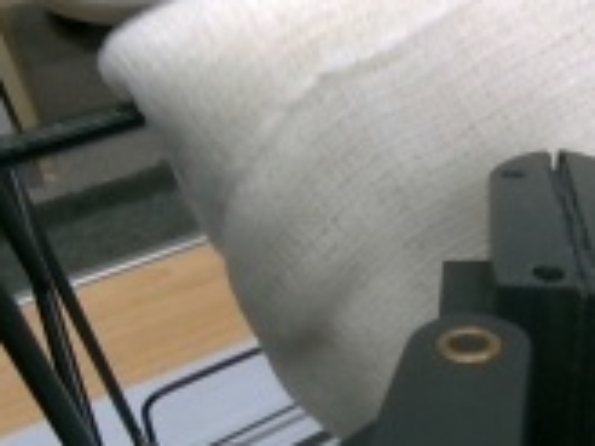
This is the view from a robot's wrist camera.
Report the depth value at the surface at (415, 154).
The camera is 0.111 m from the surface at (415, 154).
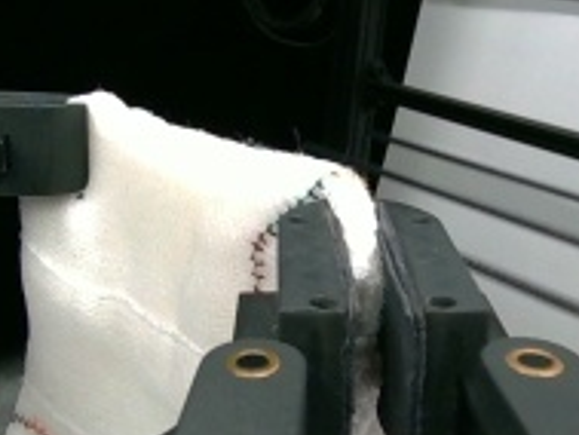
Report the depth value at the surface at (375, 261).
The camera is 0.097 m from the surface at (375, 261).
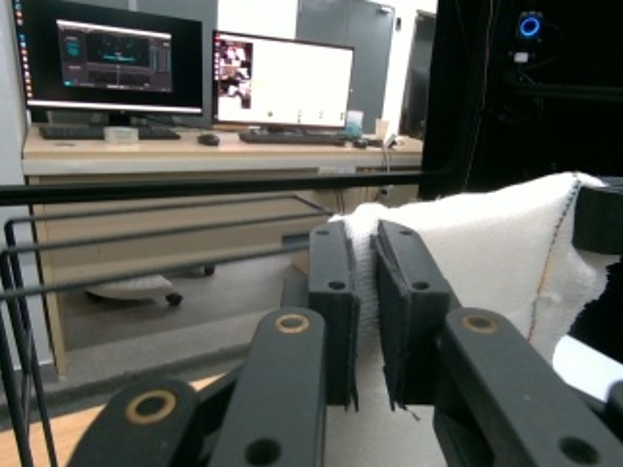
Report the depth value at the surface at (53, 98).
The camera is 1.462 m from the surface at (53, 98).
